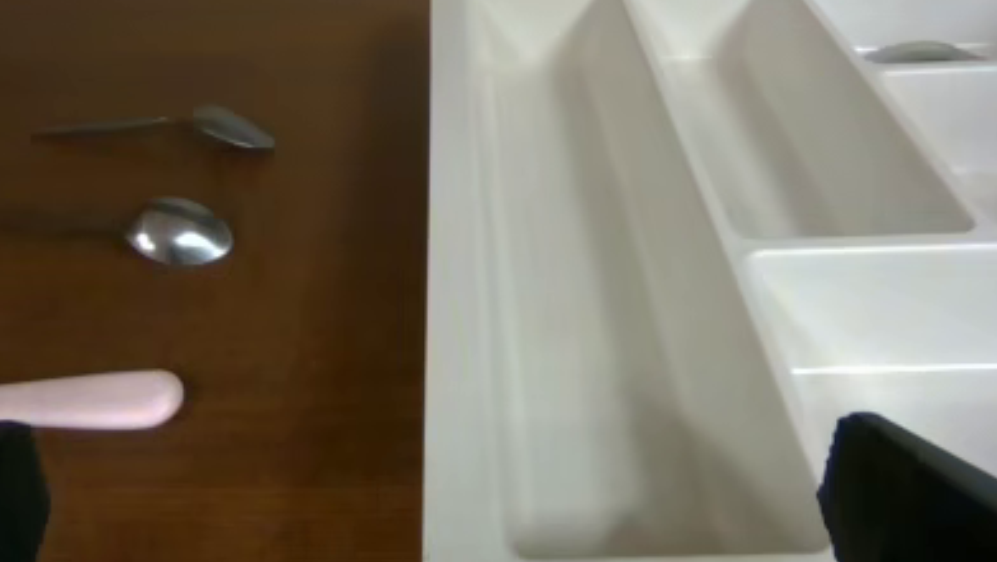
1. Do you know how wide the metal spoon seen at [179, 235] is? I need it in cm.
2.6 cm
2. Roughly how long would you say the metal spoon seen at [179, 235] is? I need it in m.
0.040 m
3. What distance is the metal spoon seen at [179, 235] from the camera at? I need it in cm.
32.7 cm
